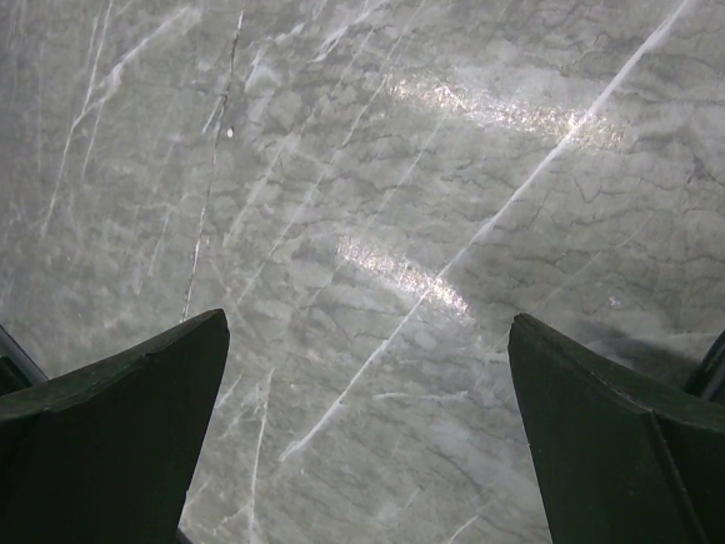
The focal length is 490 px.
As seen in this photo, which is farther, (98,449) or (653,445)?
(98,449)

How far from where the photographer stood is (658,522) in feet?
0.219

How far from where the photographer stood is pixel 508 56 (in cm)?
17.1

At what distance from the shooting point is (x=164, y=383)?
111 mm

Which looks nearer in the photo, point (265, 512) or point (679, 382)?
point (679, 382)

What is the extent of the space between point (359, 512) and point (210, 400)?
12.8 centimetres

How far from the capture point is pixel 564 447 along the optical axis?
0.329 feet

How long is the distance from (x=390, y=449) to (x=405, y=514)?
29mm

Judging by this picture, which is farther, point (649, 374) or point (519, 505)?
point (519, 505)

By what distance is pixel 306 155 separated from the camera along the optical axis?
231mm

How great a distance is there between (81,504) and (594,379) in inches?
3.60

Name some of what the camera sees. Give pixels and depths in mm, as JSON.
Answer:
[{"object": "table", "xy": [385, 215], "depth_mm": 208}]

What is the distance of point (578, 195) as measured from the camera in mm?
162

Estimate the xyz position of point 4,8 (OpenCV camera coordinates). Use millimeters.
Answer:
(-297, -219, 412)

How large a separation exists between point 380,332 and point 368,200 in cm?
5.7

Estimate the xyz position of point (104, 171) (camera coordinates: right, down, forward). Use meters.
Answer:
(-0.178, -0.069, 0.342)

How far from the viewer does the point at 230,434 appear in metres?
0.285

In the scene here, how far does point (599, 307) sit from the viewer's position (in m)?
0.161
